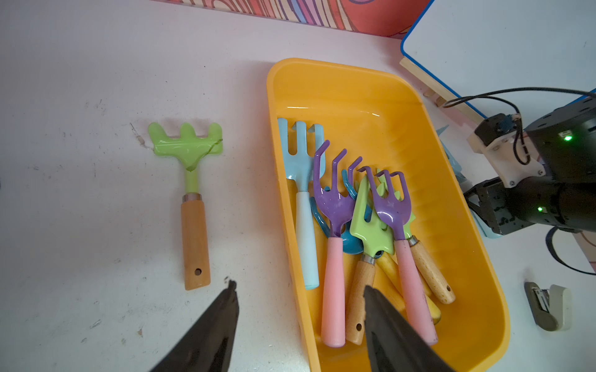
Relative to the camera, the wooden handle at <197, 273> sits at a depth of 20 cm.
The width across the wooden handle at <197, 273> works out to 2 cm.
